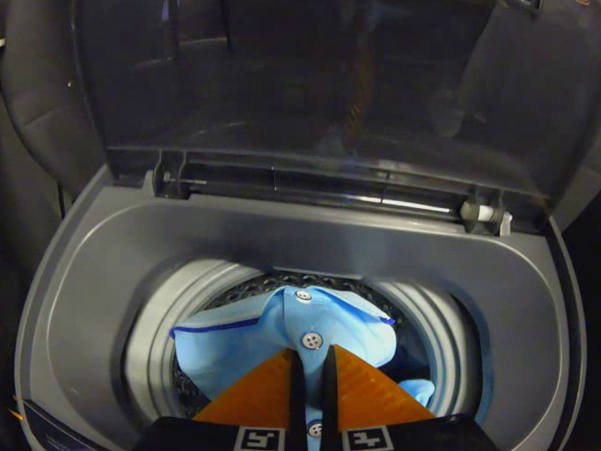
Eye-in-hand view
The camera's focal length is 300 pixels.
Question: How far off is the point at [547, 349] from whoever took this picture (mm)? Roughly is fine. Digits only.
Answer: 133

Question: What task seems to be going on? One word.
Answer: Laundry

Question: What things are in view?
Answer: A grey top-loading washing machine with a dark see-through lid, a light blue buttoned garment, and orange and black gripper fingers.

Question: The ribbed round drum located at [156, 334] is how far from the camera (mm)? Roughly is fine. Digits only.
Answer: 206

Question: Taking the point at [252, 114] as the reference, how far behind it is the point at [454, 297] in depth (mm)? Roughly is fine. Digits only.
Answer: 49

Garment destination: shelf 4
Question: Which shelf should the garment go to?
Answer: The garment should go to shelf 4.

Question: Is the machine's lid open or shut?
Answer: Open

